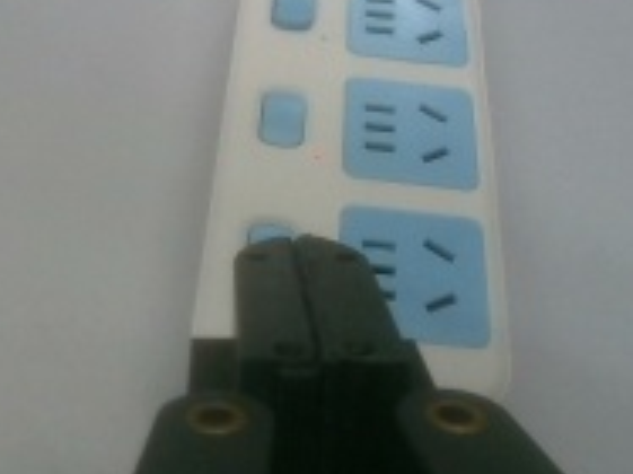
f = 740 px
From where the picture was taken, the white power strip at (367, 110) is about 19.8 cm away.
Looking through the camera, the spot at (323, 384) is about 8.2 cm away.
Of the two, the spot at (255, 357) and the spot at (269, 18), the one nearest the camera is the spot at (255, 357).
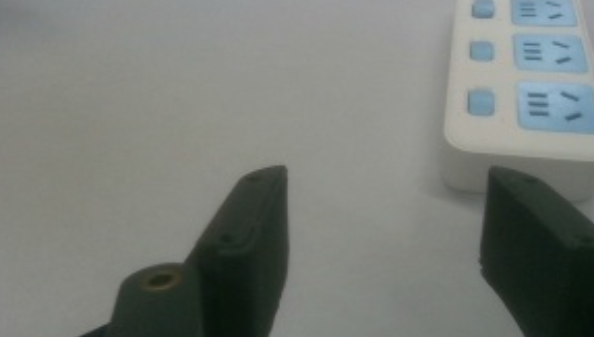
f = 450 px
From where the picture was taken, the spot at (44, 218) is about 23.6 cm away.
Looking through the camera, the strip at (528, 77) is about 20.5 cm away.
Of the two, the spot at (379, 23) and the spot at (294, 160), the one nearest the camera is the spot at (294, 160).
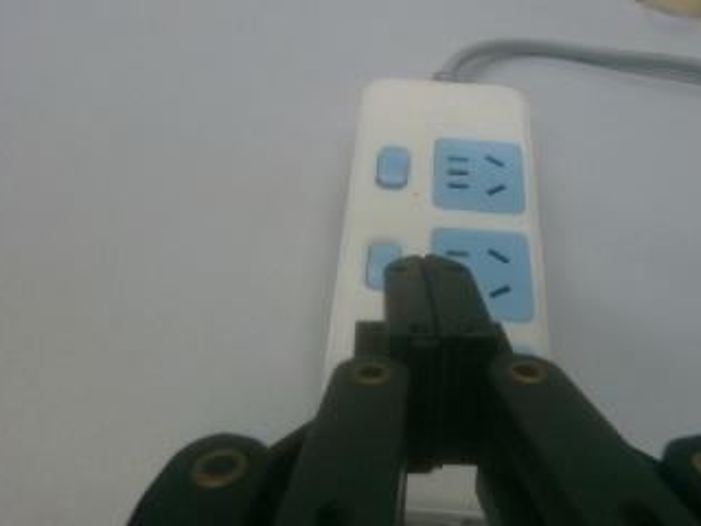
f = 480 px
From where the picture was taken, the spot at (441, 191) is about 17.9 cm away.
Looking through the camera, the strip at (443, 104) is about 20.1 cm away.
